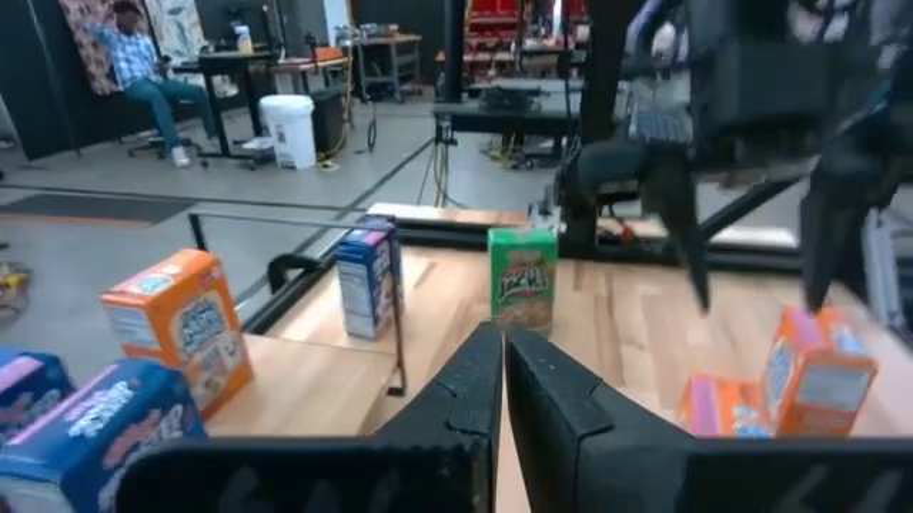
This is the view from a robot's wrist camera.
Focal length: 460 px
To reach the horizontal middle of the picture, the orange cereal box at (169,307) must slide right.
Along the image's vertical axis, the white bin at (287,109) is displaced from the blue cereal box at (368,261) in this direction: up.
For horizontal centring in the image, the white bin at (287,109) has to move to the right.
Left/right direction to push the blue cereal box at (368,261) to the orange cereal box at (169,307): left.
In image terms, the vertical direction the orange cereal box at (169,307) must move to reach the white bin at (287,109) is up.
toward the white bin at (287,109), the camera-relative depth direction for the blue cereal box at (368,261): farther
